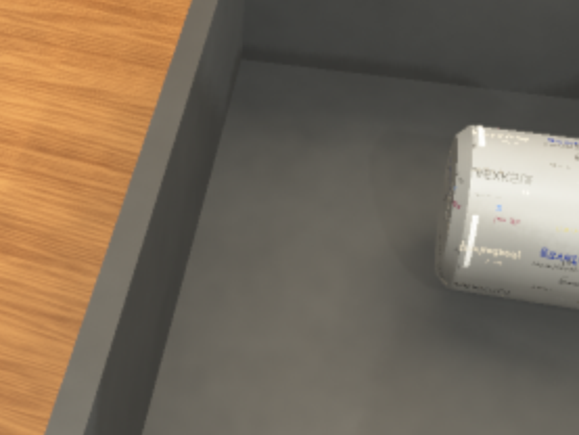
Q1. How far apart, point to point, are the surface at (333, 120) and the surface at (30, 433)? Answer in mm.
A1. Roughly 274 millimetres.

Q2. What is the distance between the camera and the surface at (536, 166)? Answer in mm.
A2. Roughly 549 millimetres.

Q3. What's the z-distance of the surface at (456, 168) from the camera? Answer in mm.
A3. Roughly 554 millimetres.

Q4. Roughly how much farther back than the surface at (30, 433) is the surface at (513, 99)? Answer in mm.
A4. Roughly 194 millimetres.

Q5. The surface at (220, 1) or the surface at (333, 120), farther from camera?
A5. The surface at (333, 120).

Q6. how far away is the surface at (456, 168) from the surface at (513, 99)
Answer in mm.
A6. Roughly 175 millimetres.

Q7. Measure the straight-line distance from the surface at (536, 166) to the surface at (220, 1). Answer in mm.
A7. Roughly 173 millimetres.

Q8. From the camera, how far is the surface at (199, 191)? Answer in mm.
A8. Roughly 605 millimetres.

